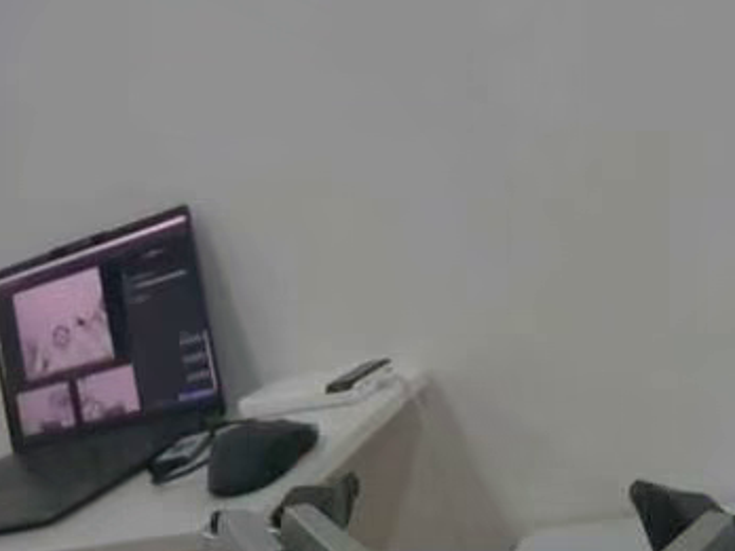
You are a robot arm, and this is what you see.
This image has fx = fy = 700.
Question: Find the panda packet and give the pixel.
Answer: Not in frame

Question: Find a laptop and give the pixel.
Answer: column 87, row 351

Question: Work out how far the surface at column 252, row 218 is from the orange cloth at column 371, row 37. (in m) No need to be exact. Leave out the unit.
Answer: Orange cloth not found

